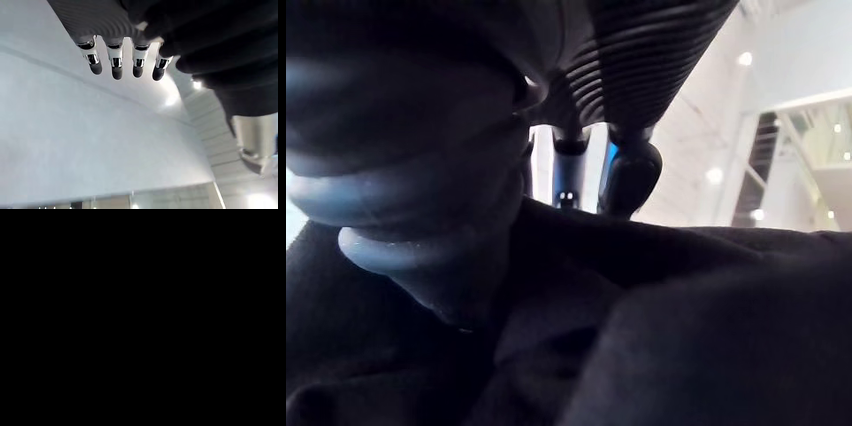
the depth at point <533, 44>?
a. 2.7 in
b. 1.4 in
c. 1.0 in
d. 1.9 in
d. 1.9 in
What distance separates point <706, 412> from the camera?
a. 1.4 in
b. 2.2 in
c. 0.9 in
b. 2.2 in
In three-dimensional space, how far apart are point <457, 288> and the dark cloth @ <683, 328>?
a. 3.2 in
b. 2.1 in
b. 2.1 in
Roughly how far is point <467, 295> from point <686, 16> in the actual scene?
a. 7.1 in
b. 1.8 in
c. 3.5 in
c. 3.5 in
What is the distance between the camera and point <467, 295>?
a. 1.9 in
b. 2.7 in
b. 2.7 in
